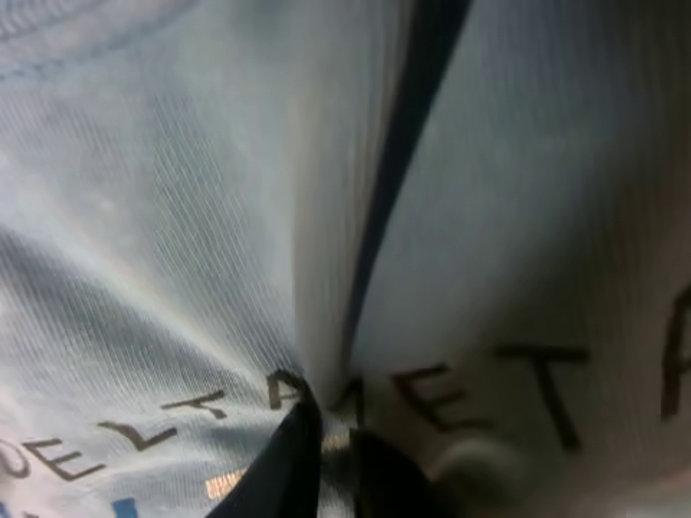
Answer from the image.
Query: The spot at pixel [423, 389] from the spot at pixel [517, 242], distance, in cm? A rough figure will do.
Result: 4
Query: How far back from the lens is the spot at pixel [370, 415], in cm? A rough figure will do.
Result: 10
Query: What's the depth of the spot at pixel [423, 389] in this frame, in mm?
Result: 90
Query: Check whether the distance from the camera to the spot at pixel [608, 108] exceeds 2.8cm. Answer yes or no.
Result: Yes.
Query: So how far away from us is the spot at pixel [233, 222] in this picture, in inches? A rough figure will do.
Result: 3
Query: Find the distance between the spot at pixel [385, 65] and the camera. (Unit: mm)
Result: 62
